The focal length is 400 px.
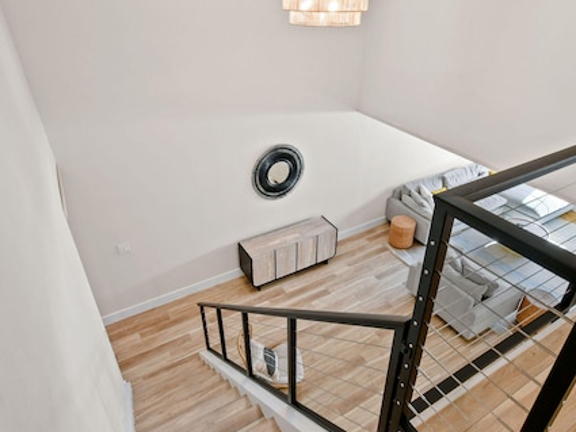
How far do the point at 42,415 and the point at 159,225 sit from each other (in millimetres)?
3521

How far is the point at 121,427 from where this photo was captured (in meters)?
2.69

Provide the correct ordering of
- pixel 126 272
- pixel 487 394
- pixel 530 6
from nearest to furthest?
pixel 487 394
pixel 530 6
pixel 126 272

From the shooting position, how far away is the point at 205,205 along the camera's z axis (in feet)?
15.4

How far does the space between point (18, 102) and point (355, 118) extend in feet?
12.6

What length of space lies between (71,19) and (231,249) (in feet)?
9.74

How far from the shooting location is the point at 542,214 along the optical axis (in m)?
5.83

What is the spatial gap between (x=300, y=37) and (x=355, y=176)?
215cm

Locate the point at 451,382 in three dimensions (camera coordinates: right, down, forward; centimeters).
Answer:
(59, 60, 144)

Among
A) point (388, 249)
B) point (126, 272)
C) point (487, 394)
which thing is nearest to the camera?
point (487, 394)

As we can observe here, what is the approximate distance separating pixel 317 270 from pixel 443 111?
272 centimetres

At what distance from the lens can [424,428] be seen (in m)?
1.45

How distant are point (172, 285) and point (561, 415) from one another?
430 centimetres

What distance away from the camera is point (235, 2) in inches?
149

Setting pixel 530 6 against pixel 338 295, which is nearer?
pixel 530 6

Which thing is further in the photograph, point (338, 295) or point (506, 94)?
point (338, 295)

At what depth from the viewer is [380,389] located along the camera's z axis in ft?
12.9

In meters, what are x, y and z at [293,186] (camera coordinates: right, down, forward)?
(0.07, -0.39, 5.19)

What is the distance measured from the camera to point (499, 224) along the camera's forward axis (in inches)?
32.7

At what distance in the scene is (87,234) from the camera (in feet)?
13.7

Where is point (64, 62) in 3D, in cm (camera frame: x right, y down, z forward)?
(-184, -126, 335)

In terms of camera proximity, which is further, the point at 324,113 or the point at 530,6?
the point at 324,113

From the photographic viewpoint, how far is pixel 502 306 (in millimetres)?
4369
